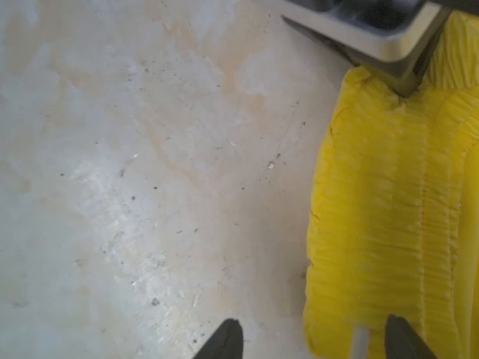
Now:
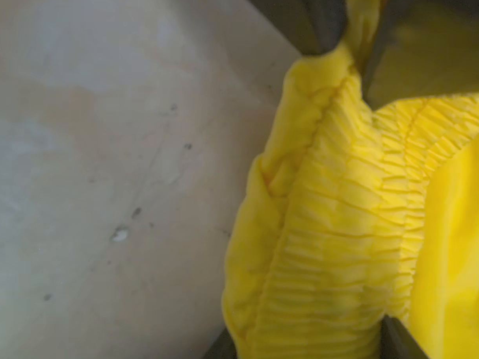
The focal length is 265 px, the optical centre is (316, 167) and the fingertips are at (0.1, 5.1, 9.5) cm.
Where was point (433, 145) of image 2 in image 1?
[460, 124]
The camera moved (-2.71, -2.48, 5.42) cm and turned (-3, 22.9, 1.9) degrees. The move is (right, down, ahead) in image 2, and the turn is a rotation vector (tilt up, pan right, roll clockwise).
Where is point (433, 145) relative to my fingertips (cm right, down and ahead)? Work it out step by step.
Match in image 1: (460, 124)
Lens distortion: small
Corrected for the turn = (460, 124) rotated by (3, -22.9, -1.9) degrees = (341, 113)
Disparity in x = 341 - 433 = -92 px
Pixels from centre = 341 - 316 = 25 px
Depth = (focal length * move right - pixels from centre * move ahead) / disparity = (265 * (-2.71) - 25 * 5.42) / (-92) = (-718.15 - 135.5) / (-92) = -853.65 / (-92) = 9.3 cm
Right of the camera = (x - centre x) * depth / focal length = (433 - 316) * 9.3 / 265 = 4.1 cm
Down from the camera = (y - centre y) * depth / focal length = (145 - 167) * 9.3 / 265 = -0.8 cm
From the fingertips = (right, down, depth) - fingertips = (4.1, -0.8, 9.3) - (0.1, 5.1, 9.5) = (4.0, -5.9, -0.2) cm
Would closing now pinch that exact spot? no
